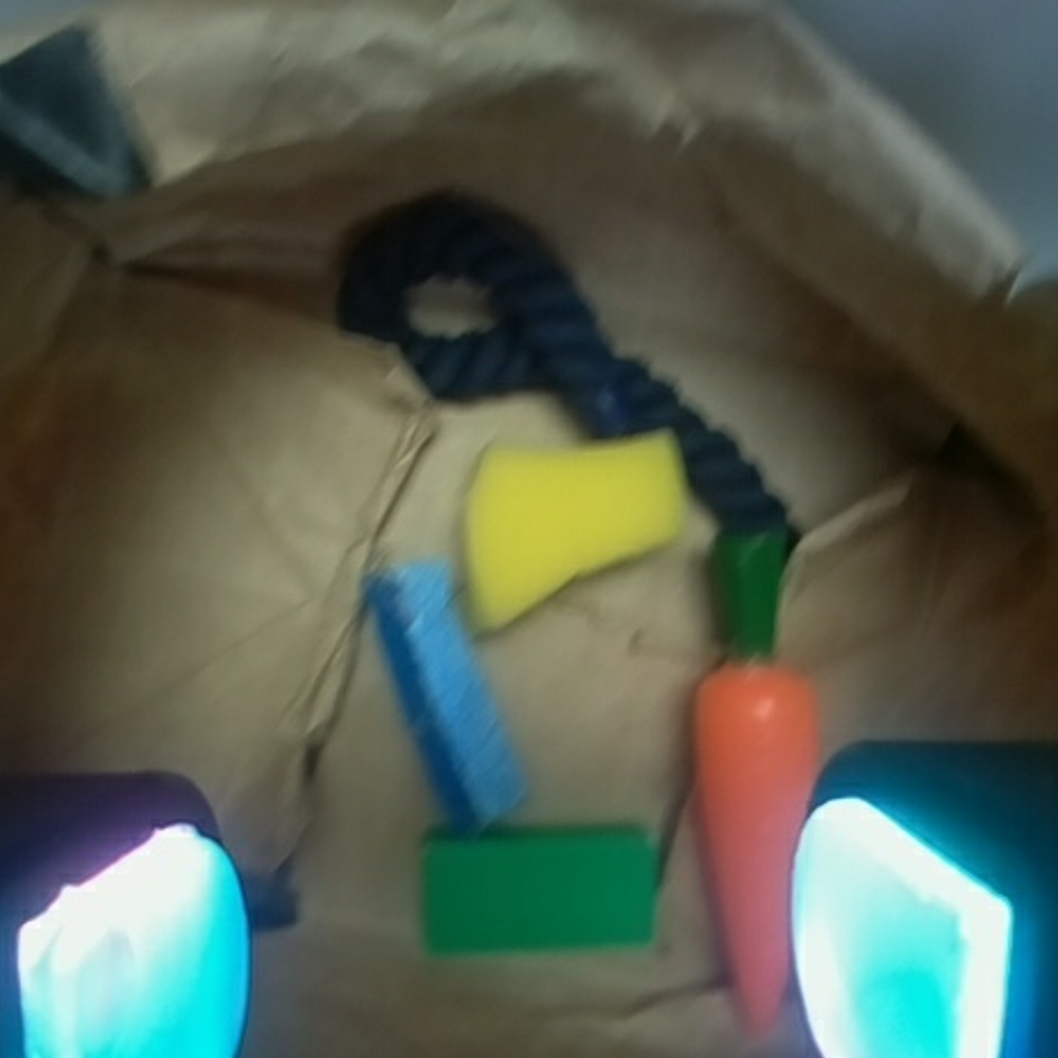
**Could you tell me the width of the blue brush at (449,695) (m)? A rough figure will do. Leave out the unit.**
0.02

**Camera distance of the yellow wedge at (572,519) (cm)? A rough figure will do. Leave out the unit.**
18

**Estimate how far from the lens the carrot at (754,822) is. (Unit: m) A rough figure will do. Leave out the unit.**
0.18

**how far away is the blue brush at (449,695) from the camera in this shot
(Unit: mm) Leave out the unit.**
179

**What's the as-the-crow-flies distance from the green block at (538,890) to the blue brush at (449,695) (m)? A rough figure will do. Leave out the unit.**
0.06

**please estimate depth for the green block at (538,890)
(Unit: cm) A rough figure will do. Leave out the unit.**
19

